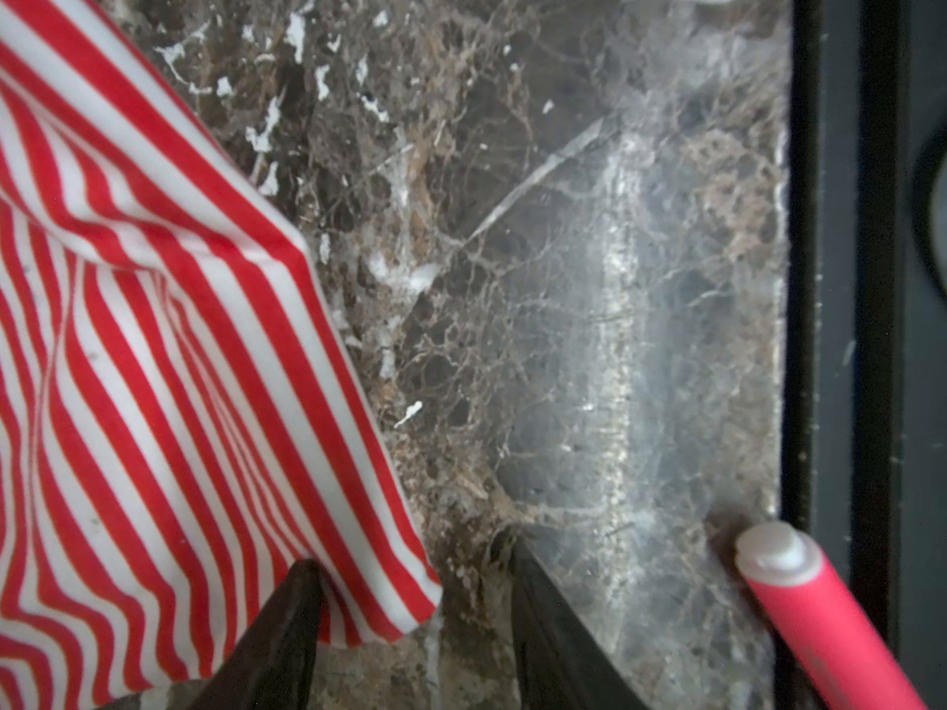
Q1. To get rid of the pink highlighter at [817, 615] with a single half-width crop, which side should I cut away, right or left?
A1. right

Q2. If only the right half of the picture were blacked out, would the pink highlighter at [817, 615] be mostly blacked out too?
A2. yes

